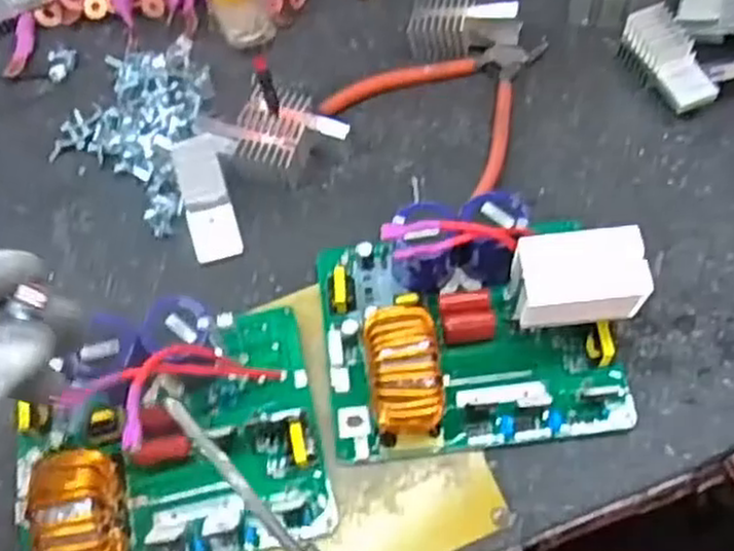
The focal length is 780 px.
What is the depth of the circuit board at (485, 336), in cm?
39.1
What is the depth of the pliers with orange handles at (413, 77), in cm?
49.5
